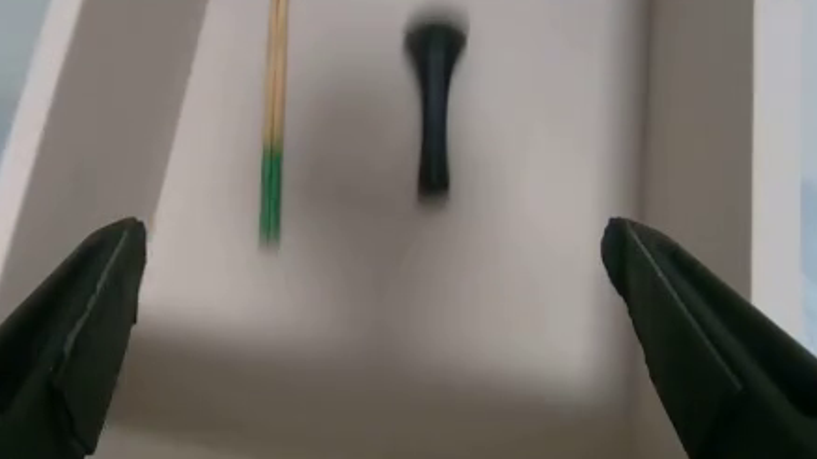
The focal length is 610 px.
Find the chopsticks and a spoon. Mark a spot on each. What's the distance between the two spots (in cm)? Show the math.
Chopsticks: at (275, 101), depth ≈ 46.3 cm
Spoon: at (433, 101), depth ≈ 44.4 cm
Difference across the image ≈ 11.7 cm
Depth difference = 46.3 - 44.4 = 1.9 cm
Distance = sqrt(difference across the image^2 + depth difference^2) = sqrt(11.7^2 + 1.9^2) = 11.9 cm
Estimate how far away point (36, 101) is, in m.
0.311
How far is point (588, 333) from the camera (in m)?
0.396
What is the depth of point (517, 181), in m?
0.430
